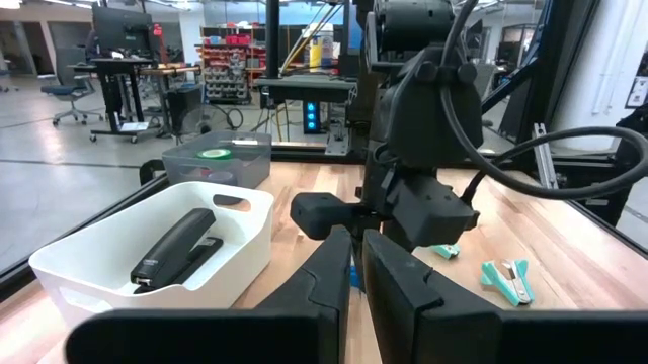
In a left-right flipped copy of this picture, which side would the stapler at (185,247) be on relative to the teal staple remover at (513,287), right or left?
Right.
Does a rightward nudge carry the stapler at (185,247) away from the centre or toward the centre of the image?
Toward the centre.
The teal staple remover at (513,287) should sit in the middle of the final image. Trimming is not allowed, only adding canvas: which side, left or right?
Right.
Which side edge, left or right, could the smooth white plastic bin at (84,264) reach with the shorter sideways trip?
Left.
